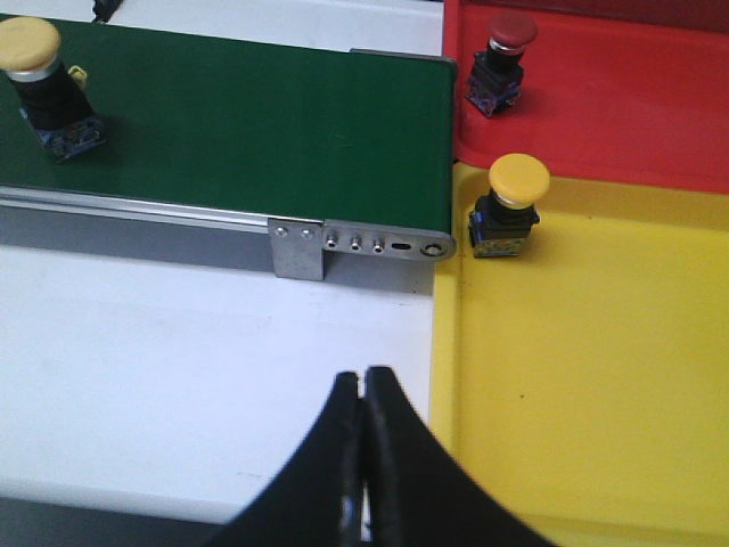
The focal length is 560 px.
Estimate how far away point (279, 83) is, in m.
0.390
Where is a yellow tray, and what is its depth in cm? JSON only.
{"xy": [581, 401], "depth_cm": 35.1}
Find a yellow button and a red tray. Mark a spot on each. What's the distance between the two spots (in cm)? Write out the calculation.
Yellow button: at (517, 176), depth ≈ 34.7 cm
Red tray: at (623, 103), depth ≈ 49.3 cm
Difference in the image plane ≈ 15.7 cm
Depth difference = 49.3 − 34.7 = 14.6 cm
Straight-line distance = √(difference in the image plane² + depth difference²) = √(15.7² + 14.6²) = 21.4 cm
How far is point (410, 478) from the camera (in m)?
0.074
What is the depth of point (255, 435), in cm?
33.4
